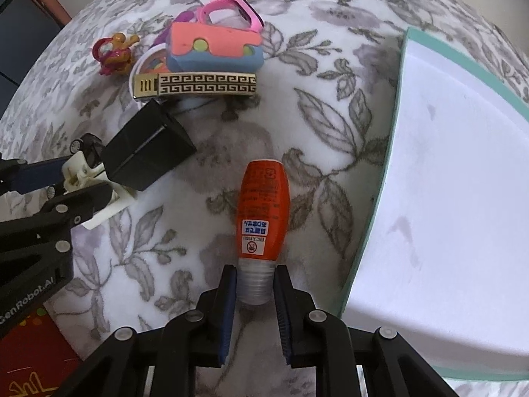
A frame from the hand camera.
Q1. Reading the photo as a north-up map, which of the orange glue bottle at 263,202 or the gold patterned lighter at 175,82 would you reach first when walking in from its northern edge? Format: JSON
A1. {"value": "the gold patterned lighter"}

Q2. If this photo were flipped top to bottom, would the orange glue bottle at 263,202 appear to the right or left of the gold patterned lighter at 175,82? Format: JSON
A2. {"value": "right"}

